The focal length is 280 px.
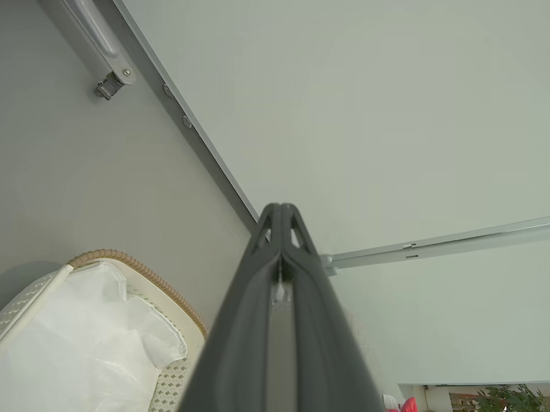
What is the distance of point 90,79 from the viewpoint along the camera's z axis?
0.545 metres

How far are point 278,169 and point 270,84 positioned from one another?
0.733 feet

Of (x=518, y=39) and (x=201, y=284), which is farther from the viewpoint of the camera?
(x=201, y=284)

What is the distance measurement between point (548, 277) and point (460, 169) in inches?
20.55

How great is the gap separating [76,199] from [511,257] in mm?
1094

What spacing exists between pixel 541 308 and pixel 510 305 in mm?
99

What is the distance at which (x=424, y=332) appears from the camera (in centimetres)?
111.7

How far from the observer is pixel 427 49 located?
0.512m

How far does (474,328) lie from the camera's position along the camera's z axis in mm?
1044

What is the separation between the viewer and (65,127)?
1.579ft

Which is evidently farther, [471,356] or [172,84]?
[471,356]

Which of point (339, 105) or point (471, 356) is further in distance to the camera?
point (471, 356)

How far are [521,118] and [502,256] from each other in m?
0.441

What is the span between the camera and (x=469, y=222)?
752 mm

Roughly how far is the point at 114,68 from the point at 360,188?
2.037 feet

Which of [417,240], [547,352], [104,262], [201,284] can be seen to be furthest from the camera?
[547,352]

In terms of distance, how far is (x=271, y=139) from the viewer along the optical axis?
0.696 meters

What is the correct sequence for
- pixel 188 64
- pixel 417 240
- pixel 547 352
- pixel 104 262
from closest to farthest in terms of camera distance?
pixel 104 262
pixel 188 64
pixel 417 240
pixel 547 352

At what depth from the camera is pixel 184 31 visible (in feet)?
1.863

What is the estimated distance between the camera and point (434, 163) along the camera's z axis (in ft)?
2.173

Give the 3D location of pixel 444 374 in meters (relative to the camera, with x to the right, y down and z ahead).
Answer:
(0.805, 0.801, 1.315)

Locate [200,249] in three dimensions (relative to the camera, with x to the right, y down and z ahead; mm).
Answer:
(-193, 112, 727)

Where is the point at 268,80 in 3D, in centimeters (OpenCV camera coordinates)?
(-1.2, -27.7, 60.3)
